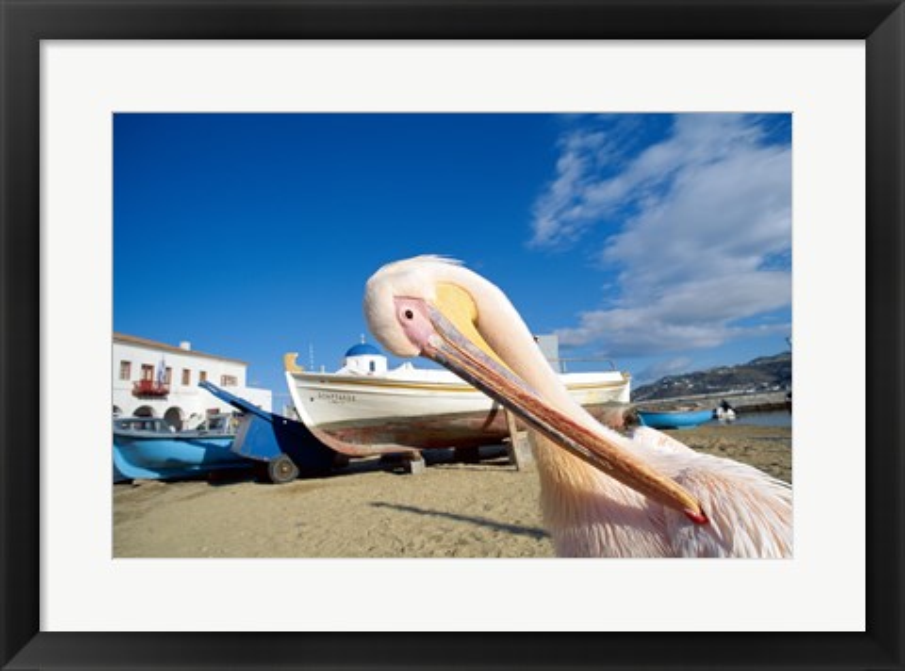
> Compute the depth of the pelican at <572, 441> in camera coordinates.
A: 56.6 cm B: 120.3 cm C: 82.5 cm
A
